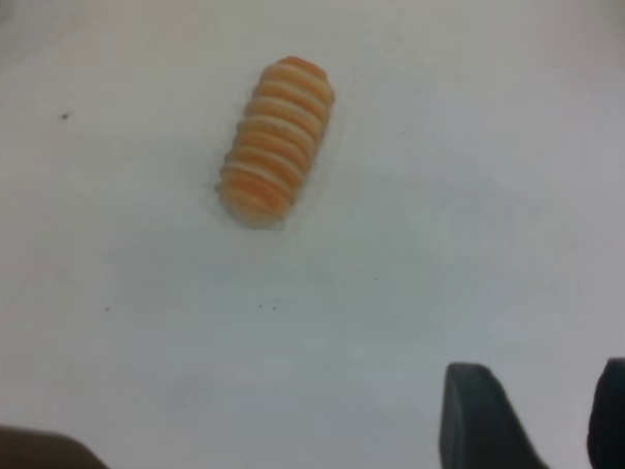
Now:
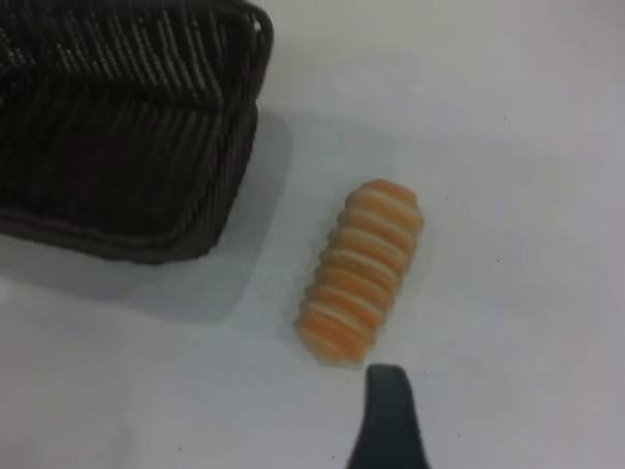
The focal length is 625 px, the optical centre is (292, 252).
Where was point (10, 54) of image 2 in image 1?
out of view
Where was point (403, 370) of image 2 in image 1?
[322, 231]
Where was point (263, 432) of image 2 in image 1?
[190, 292]
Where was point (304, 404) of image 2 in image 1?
[229, 265]
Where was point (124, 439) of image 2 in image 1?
[46, 307]
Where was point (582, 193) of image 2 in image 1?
[475, 75]
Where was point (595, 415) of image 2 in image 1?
[495, 260]
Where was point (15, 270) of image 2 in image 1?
out of view
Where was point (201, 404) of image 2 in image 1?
[125, 271]
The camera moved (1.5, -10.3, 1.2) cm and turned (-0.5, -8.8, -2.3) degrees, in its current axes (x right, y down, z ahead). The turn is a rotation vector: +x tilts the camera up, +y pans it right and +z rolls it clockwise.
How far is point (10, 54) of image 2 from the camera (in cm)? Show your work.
Same point in image 1: out of view, so can't triangulate
Depth by eye ≈ 54.9 cm
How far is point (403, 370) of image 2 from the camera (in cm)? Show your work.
Same point in image 1: (322, 231)
Lens distortion: small
With the camera's turn undone = (322, 231) rotated by (0.5, 8.8, 2.3) degrees = (421, 228)
Parallax in y = 228 − 370 = -142 px
Pixels from centre = 228 − 252 = -24 px
Depth = (focal length × move down − pixels from centre × move ahead) / parallax = (625 × (-10.3) − (-24) × 1.2) / (-142) = (-6437.5 − (-28.8)) / (-142) = -6408.7 / (-142) = 45.1 cm
